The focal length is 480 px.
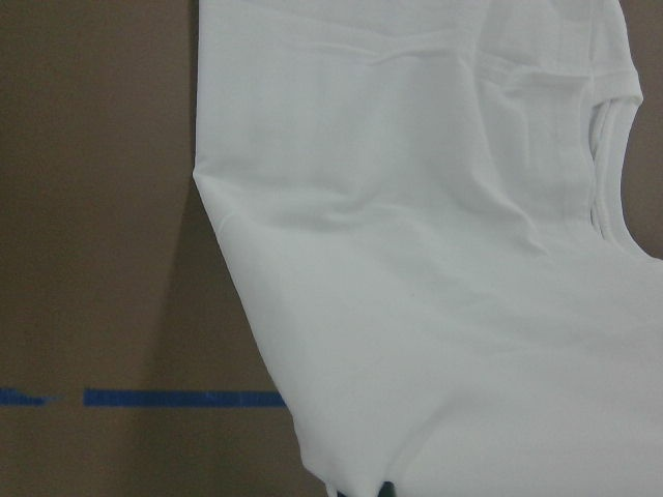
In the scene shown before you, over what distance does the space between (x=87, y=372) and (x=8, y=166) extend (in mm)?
132

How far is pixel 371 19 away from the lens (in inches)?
13.10

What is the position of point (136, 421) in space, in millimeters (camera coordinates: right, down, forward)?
(-125, 109, 307)

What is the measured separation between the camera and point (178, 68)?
30.5cm

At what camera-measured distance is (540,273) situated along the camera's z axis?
374 mm

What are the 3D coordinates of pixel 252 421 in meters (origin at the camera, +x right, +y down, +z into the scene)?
(-0.054, 0.116, 0.327)

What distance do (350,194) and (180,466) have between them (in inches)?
8.39

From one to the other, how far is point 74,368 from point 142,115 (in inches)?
6.39

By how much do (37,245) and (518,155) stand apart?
33.6 cm

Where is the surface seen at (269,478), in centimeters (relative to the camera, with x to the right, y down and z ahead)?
(-4.3, 15.7, 33.2)

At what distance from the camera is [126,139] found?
30.0 centimetres

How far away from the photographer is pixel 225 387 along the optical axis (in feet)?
1.054

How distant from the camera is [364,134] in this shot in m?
0.335

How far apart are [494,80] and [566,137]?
0.251 feet

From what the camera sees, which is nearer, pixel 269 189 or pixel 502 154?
pixel 269 189

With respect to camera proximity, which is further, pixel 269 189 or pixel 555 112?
pixel 555 112

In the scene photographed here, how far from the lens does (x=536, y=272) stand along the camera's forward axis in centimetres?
37.3

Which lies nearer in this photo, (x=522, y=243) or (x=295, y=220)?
(x=295, y=220)

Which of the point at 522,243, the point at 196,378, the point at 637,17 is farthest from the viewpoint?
the point at 637,17

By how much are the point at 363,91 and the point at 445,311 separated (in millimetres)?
164

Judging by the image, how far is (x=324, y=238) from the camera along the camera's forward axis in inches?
12.81

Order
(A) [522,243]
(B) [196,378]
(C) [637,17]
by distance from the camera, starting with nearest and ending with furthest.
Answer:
1. (B) [196,378]
2. (A) [522,243]
3. (C) [637,17]

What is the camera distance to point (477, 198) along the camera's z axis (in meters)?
0.358
